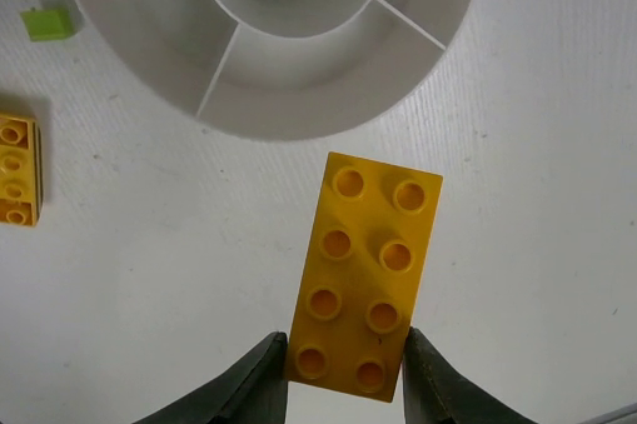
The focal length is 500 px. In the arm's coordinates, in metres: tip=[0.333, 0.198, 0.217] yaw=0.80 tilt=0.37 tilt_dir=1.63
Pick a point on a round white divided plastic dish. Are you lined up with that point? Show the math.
Round white divided plastic dish: pixel (264, 54)
Spot straight below the gripper: (345, 339)
Gap right in the picture ≈ -0.001 m
Gap up in the picture ≈ 0.047 m
Picture right, in the arm's axes = (cos(yaw), sin(yaw)) = (cos(0.80), sin(0.80)) = (0.697, 0.717)
Picture up, in the arm's axes = (-sin(yaw), cos(yaw)) = (-0.717, 0.697)
Move = gap right × picture right + gap up × picture up = -0.001 × (0.697, 0.717) + 0.047 × (-0.717, 0.697) = (-0.034, 0.032) m
Target = tip + move = (0.333, 0.198) + (-0.034, 0.032) = (0.299, 0.230) m
Length of the move = √((-0.034)² + 0.032²) = 0.047 m
Lined up (within 0.02 m)? 0.047 ≥ 0.02, so no
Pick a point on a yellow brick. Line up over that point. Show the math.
Yellow brick: pixel (376, 210)
Spot straight below the gripper: (345, 339)
Gap right in the picture ≈ 0.010 m
Gap up in the picture ≈ 0.039 m
Picture right, in the arm's axes = (cos(yaw), sin(yaw)) = (cos(0.80), sin(0.80)) = (0.697, 0.717)
Picture up, in the arm's axes = (-sin(yaw), cos(yaw)) = (-0.717, 0.697)
Move = gap right × picture right + gap up × picture up = 0.010 × (0.697, 0.717) + 0.039 × (-0.717, 0.697) = (-0.021, 0.034) m
Target = tip + move = (0.333, 0.198) + (-0.021, 0.034) = (0.312, 0.232) m
Length of the move = √((-0.021)² + 0.034²) = 0.040 m
Lined up before moving (within 0.02 m)? 0.040 ≥ 0.02, so no
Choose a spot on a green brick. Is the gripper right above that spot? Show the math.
Green brick: pixel (48, 25)
Spot straight below the gripper: (345, 339)
Gap right in the picture ≈ -0.102 m
Gap up in the picture ≈ 0.068 m
Picture right, in the arm's axes = (cos(yaw), sin(yaw)) = (cos(0.80), sin(0.80)) = (0.697, 0.717)
Picture up, in the arm's axes = (-sin(yaw), cos(yaw)) = (-0.717, 0.697)
Move = gap right × picture right + gap up × picture up = -0.102 × (0.697, 0.717) + 0.068 × (-0.717, 0.697) = (-0.120, -0.026) m
Target = tip + move = (0.333, 0.198) + (-0.120, -0.026) = (0.213, 0.172) m
Length of the move = √((-0.120)² + (-0.026)²) = 0.123 m
Lined up (within 0.02 m)? 0.123 ≥ 0.02, so no
